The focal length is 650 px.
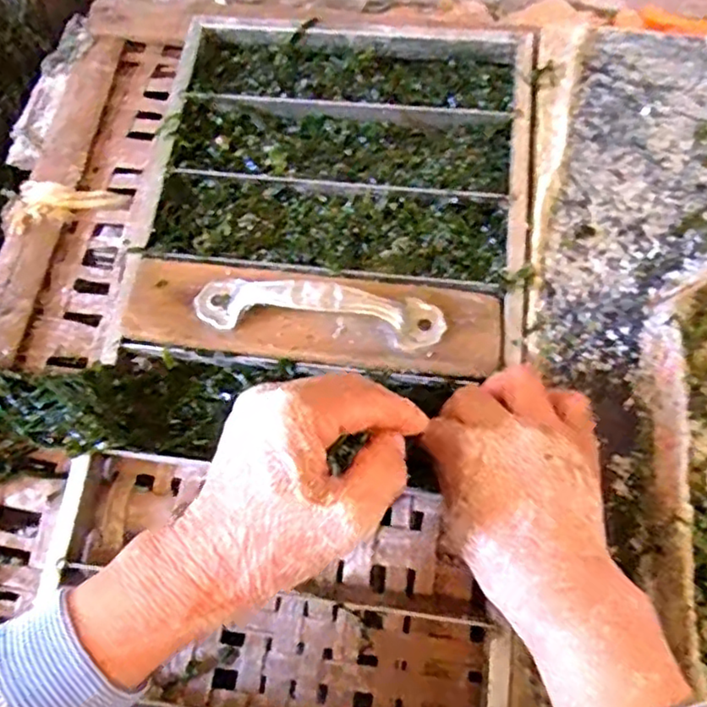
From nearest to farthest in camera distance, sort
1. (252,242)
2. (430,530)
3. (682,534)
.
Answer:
(682,534) → (430,530) → (252,242)

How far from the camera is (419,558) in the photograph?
1.172ft

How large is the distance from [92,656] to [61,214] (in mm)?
316

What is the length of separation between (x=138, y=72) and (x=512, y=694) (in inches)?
19.60

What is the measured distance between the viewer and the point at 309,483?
0.24 meters

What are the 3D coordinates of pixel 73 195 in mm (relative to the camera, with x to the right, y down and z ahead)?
(-196, -110, 454)

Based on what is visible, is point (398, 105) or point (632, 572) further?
point (398, 105)

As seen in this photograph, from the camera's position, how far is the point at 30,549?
0.37m

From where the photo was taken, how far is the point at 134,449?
359 millimetres

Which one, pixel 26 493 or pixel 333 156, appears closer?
pixel 26 493

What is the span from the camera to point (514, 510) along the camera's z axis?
0.924 feet

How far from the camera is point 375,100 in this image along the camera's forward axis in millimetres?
460

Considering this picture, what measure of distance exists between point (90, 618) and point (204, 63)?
0.39 m

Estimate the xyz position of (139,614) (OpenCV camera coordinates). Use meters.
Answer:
(-0.077, 0.094, 0.234)

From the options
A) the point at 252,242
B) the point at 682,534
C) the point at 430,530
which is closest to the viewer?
the point at 682,534

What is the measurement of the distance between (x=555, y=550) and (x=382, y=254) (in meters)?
0.21

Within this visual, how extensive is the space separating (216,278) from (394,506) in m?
0.17

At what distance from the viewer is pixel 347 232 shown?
1.377 feet

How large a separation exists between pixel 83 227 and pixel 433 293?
24.8 cm

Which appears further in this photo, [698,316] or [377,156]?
[377,156]

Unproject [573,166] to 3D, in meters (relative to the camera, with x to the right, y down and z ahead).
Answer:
(0.143, -0.121, 0.421)

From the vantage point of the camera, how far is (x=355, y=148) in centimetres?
45.0

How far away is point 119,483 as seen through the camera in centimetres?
38.0
